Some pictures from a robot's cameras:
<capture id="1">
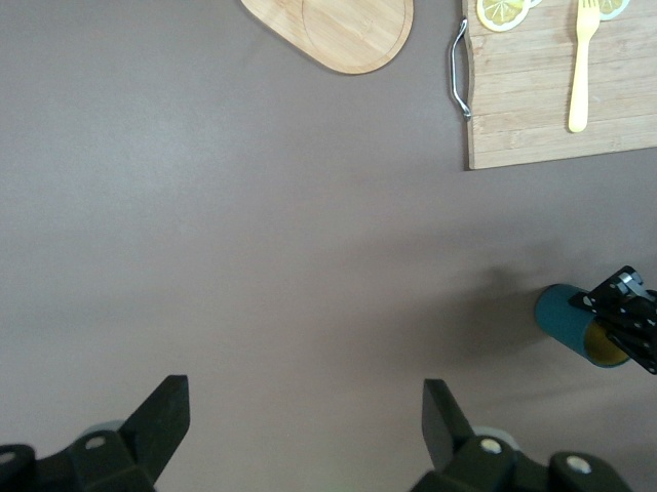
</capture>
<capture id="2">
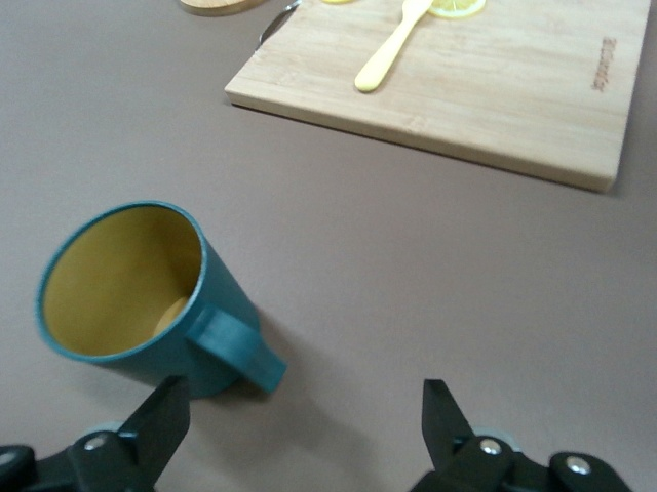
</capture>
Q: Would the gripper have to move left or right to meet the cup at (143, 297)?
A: Left
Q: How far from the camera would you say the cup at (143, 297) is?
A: Approximately 247 millimetres
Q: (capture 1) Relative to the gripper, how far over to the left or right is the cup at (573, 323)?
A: Right: 300 millimetres
